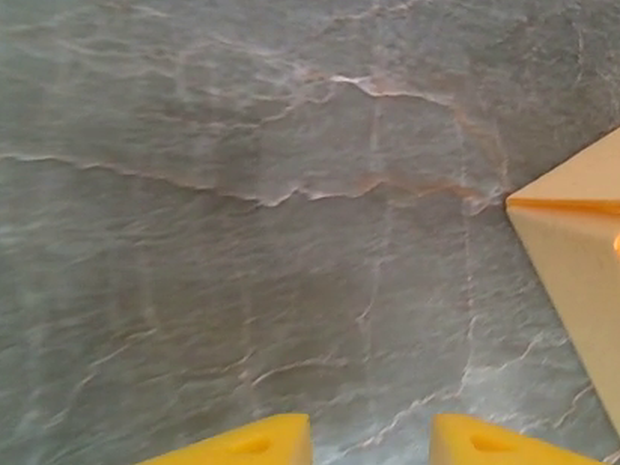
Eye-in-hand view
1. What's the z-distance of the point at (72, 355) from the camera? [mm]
~104 mm
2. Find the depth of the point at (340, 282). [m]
~0.113 m
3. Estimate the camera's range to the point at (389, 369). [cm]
~11.7 cm
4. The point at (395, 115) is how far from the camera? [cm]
~11.2 cm
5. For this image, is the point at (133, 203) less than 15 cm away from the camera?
yes
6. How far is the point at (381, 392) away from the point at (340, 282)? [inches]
~0.9 in
